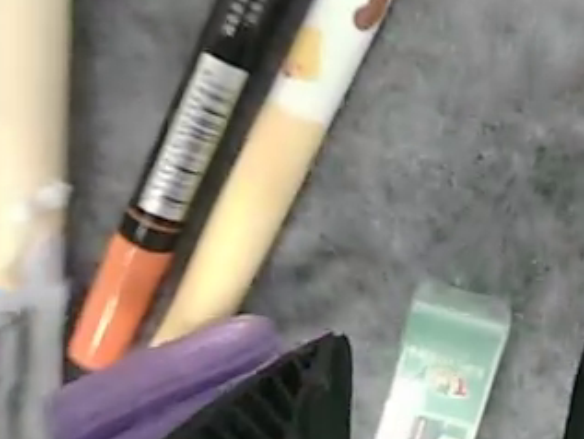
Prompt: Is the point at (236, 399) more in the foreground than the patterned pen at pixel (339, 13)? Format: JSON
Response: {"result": true}

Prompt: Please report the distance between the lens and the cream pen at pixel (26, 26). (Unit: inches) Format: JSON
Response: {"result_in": 6.1}

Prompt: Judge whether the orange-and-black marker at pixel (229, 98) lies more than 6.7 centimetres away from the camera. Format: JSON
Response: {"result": true}

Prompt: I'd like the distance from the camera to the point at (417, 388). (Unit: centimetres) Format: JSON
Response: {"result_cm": 14.3}

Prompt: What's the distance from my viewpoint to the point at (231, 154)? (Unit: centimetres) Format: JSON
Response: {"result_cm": 15.3}

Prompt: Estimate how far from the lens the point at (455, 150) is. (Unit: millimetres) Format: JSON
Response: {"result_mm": 146}

